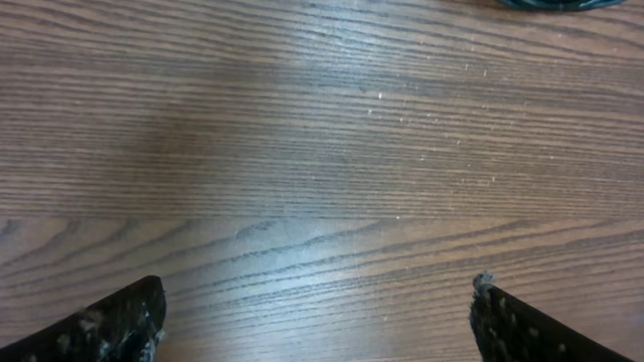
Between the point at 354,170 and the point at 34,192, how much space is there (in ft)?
0.589

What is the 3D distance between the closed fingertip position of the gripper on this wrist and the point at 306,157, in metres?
0.110

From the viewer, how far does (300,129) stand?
18.7 centimetres

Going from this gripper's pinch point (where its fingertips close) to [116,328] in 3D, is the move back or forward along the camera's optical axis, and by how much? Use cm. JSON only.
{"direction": "back", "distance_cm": 2.2}

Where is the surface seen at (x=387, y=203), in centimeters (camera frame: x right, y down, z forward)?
(4.2, 1.4, 21.1)

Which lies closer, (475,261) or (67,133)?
(67,133)

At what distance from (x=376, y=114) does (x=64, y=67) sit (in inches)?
6.42

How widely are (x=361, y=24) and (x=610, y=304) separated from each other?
30.8cm

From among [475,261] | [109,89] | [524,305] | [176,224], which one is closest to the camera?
[524,305]

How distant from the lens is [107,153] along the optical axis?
6.94 inches

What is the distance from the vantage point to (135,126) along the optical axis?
174 mm

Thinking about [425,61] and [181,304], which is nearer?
[425,61]

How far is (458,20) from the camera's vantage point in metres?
0.180

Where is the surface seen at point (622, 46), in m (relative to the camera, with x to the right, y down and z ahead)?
(0.184, -0.083, 0.200)

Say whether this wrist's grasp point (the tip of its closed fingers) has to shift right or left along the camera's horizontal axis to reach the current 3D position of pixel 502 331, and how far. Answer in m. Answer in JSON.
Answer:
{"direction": "right", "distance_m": 0.046}

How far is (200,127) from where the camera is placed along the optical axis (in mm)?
179

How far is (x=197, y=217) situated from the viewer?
0.196 meters

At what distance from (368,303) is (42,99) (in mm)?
229

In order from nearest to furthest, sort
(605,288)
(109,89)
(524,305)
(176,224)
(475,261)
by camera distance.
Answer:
1. (524,305)
2. (109,89)
3. (176,224)
4. (475,261)
5. (605,288)

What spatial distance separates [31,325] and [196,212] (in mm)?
129

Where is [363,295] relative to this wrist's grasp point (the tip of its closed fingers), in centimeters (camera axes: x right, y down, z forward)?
(3.0, 4.7, 13.8)

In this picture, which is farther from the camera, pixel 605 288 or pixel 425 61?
pixel 605 288

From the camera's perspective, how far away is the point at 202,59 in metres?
0.168

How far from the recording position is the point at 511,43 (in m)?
0.189

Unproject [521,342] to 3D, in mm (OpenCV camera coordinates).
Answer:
(45, 36, 73)

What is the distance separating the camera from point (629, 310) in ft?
0.918

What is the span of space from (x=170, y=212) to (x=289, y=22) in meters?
0.126
